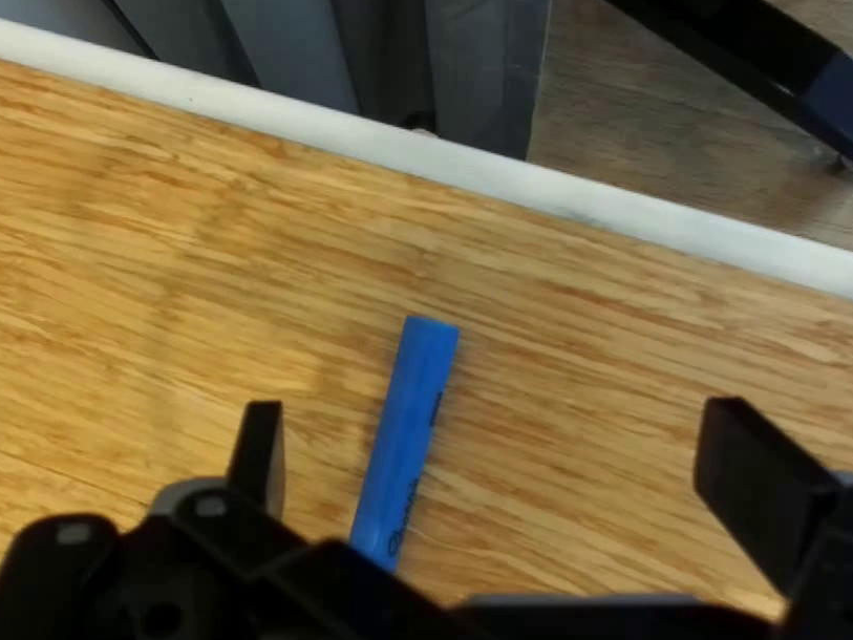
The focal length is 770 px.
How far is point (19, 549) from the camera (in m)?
0.10
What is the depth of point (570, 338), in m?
0.25
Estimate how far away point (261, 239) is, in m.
0.27
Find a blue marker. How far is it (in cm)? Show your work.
Position in the image: (426, 353)
Endpoints: (376, 436), (428, 449)
Size in pixels = √((428 - 376)² + (449 - 436)²) = 54 px
Actual size ≈ 1.7 cm
Depth = focal length · actual size / size in pixels = 770 · 1.7 / 54 = 24.2 cm
